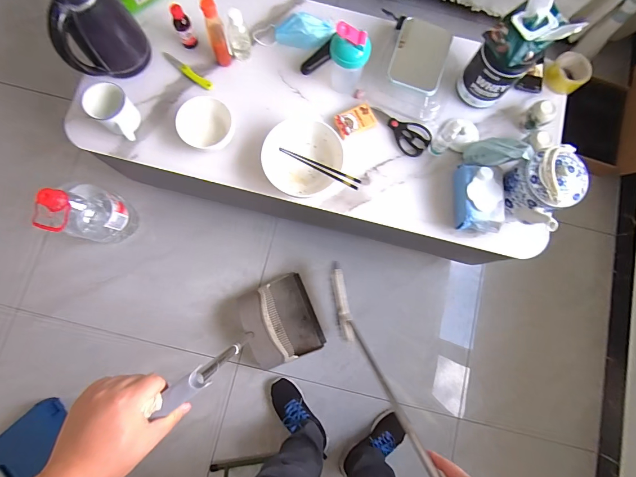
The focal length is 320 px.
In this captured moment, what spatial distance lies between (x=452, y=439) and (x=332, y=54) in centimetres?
123.6

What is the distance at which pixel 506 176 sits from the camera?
77.2cm

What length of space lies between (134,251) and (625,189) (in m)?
1.897

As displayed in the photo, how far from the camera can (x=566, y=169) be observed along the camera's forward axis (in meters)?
0.672

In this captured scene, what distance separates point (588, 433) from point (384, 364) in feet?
2.474

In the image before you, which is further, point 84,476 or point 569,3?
point 569,3

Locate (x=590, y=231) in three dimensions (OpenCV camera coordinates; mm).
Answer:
(1054, -27, 1235)

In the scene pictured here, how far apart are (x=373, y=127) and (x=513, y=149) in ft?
1.090

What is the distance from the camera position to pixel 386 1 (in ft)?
4.263

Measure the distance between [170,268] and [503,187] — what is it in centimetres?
110.4

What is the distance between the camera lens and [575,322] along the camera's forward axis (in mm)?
1217

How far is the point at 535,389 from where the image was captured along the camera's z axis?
119.9 centimetres

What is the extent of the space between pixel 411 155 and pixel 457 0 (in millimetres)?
883

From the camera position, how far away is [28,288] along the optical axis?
1.092 m

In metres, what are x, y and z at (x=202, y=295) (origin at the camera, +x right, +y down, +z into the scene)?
(-0.425, 0.208, 1.173)

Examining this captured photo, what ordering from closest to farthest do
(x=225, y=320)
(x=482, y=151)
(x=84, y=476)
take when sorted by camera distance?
1. (x=84, y=476)
2. (x=482, y=151)
3. (x=225, y=320)

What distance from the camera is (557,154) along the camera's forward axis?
66.5 centimetres

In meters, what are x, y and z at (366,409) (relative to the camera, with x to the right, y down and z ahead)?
(0.162, 0.578, 1.076)

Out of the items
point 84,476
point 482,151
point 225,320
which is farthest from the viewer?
point 225,320

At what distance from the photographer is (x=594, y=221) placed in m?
1.275

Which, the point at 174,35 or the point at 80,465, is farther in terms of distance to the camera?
the point at 174,35

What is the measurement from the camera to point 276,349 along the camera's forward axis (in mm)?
1018

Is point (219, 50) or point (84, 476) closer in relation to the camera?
point (84, 476)
